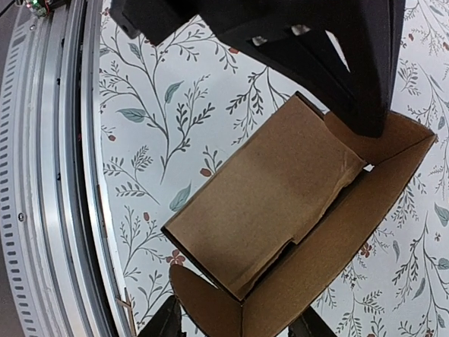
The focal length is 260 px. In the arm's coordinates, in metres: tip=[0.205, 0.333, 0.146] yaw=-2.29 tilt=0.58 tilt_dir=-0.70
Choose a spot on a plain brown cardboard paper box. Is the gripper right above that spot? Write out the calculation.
Plain brown cardboard paper box: at (257, 229)
Going straight down, the gripper lands at: (235, 284)
Offset right in the image ≈ 0.013 m
Offset up in the image ≈ 0.029 m
Image right, in the arm's axes = (cos(yaw), sin(yaw)) = (cos(-2.29), sin(-2.29)) = (-0.659, -0.752)
Image up, in the arm's axes = (-sin(yaw), cos(yaw)) = (0.752, -0.659)
Move = offset right × image right + offset up × image up = 0.013 × (-0.659, -0.752) + 0.029 × (0.752, -0.659) = (0.013, -0.029) m
New position = tip + move = (0.205, 0.333) + (0.013, -0.029) = (0.218, 0.304) m
Distance to move = √(0.013² + (-0.029)²) = 0.032 m
Lined up (within 0.02 m)? 0.032 ≥ 0.02, so no
